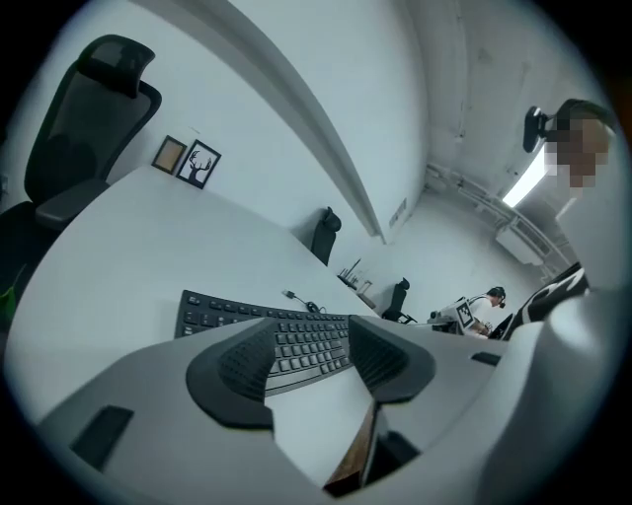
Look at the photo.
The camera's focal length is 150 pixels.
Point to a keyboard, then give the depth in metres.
(304, 349), 0.21 m
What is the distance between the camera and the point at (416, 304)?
Close to 2.20 m.
